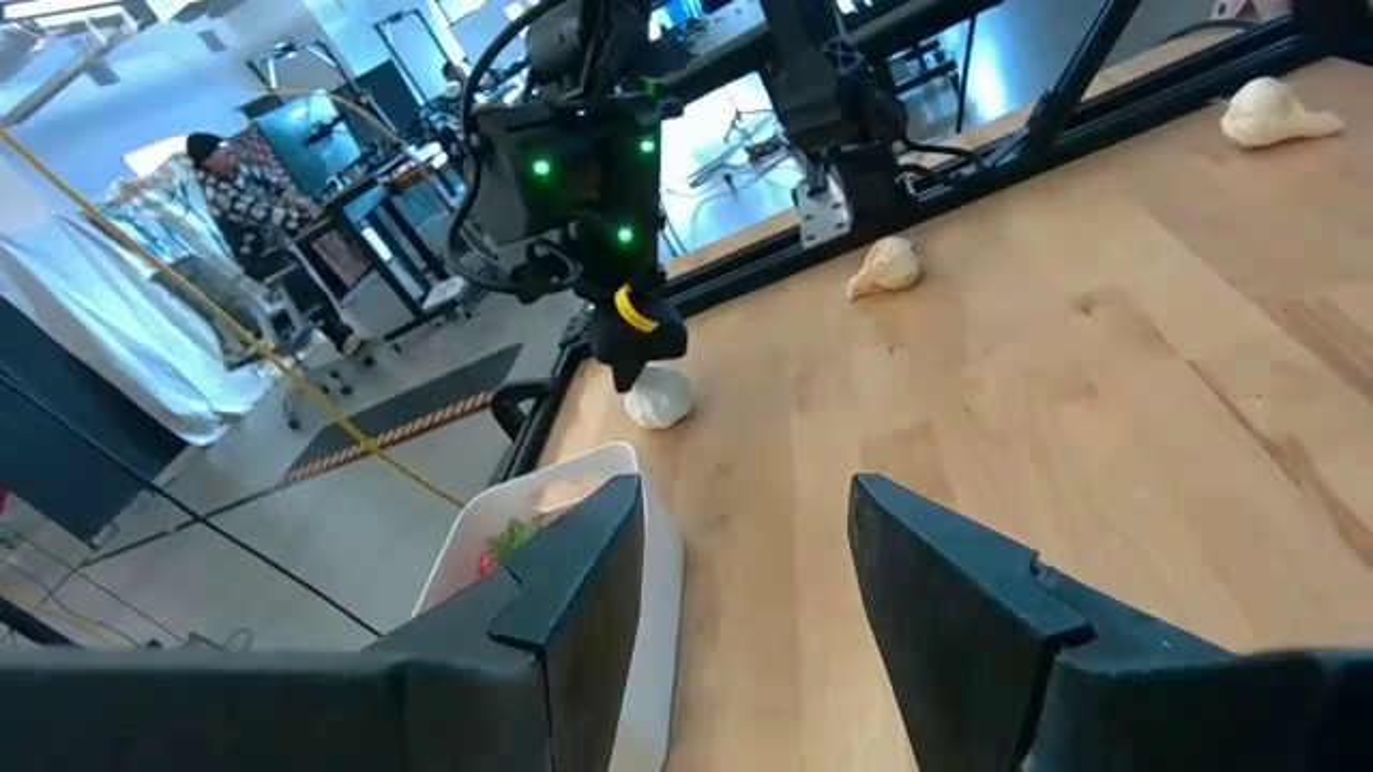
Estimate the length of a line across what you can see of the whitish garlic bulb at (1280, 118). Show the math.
Physical size ≈ 4.3 cm
Edge pixels: (1274, 79), (1284, 141)
Apparent size = √((1284 − 1274)² + (141 − 79)²) = 63 px
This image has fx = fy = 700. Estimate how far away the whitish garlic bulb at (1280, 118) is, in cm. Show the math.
Distance = focal length × physical size ÷ apparent size = 700 × 4.3 ÷ 63 = 47.8 cm
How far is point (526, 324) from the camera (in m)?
3.900
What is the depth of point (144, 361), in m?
4.766
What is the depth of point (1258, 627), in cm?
26.8
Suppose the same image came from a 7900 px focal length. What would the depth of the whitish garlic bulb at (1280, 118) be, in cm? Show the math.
Distance = focal length × physical size ÷ apparent size = 7900 × 4.3 ÷ 63 = 539.2 cm
